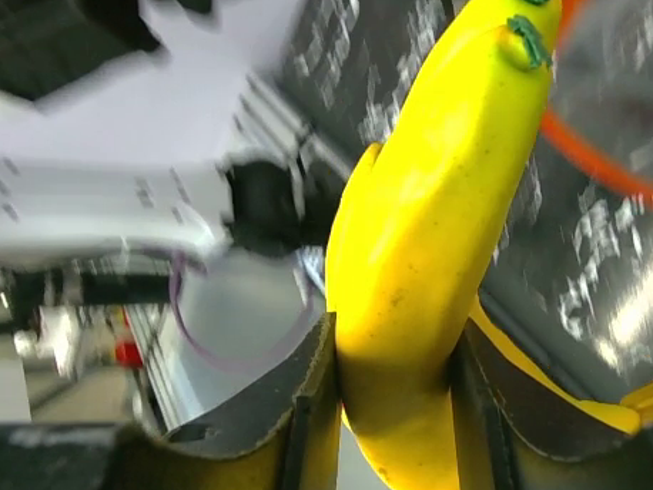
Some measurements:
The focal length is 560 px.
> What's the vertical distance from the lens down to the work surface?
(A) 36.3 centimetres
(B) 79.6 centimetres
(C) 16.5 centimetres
A
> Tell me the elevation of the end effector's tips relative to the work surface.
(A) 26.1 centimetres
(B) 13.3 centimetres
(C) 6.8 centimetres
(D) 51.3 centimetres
A
